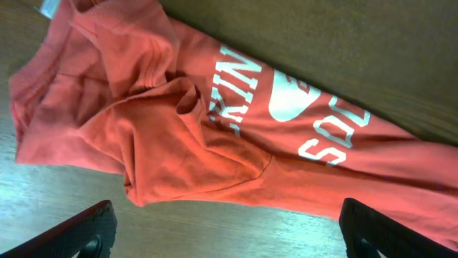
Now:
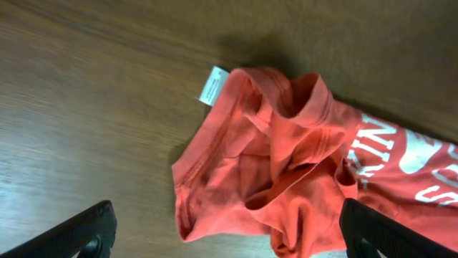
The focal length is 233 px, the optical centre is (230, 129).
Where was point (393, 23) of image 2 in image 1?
[392, 19]
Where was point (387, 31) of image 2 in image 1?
[386, 27]
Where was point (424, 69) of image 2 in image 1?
[422, 64]
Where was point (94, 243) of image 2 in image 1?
on the gripper
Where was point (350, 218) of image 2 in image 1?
on the gripper
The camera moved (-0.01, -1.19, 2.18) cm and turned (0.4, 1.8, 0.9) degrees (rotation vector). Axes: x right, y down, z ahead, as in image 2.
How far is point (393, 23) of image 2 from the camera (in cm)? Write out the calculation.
Match in image 1: (392, 19)
Lens distortion: small
With the camera's turn undone = (392, 19) rotated by (-0.4, -1.8, -0.9) degrees = (379, 21)
Parallax in x = 379 - 393 = -14 px
Pixels from centre = 379 - 230 = 149 px
Depth = (focal length × move right - pixels from centre × move ahead) / parallax = (233 × (-0.01) - 149 × 2.18) / (-14) = (-2.33 - 324.82) / (-14) = -327.15 / (-14) = 23.4 cm
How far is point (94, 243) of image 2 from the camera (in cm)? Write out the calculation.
Match in image 1: it moves with the camera, so can't triangulate
Depth ≈ 8.2 cm
